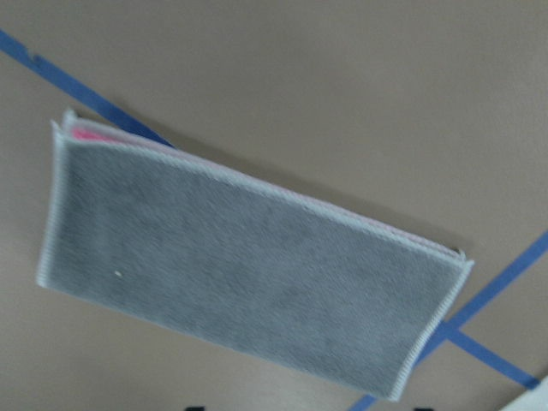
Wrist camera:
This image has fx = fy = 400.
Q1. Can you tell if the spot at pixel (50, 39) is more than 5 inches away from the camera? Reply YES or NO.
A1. YES

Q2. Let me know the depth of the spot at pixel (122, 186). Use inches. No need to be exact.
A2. around 9 inches

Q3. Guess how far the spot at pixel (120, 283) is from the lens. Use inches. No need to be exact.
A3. around 10 inches

